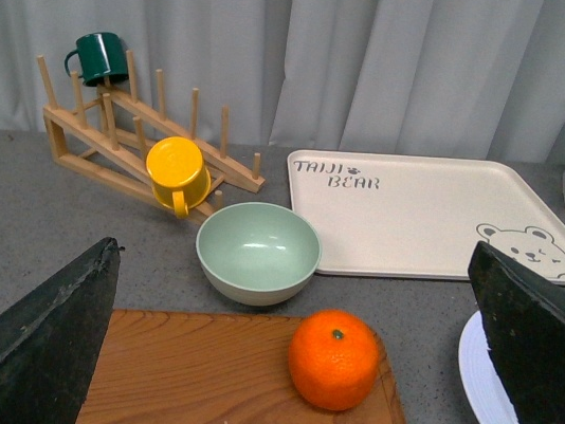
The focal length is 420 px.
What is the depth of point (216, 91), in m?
0.692
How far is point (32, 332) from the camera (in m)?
0.068
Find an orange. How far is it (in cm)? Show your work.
Position in the image: (332, 345)
Opposite edges: (289, 360), (378, 360)
Apparent size = 378 - 289 = 89 px
True size ≈ 7.1 cm
Distance from the camera = focal length · true size / apparent size = 420 · 7.1 / 89 = 33.5 cm
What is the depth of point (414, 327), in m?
0.446
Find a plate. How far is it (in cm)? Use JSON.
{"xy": [490, 403], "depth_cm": 35.0}
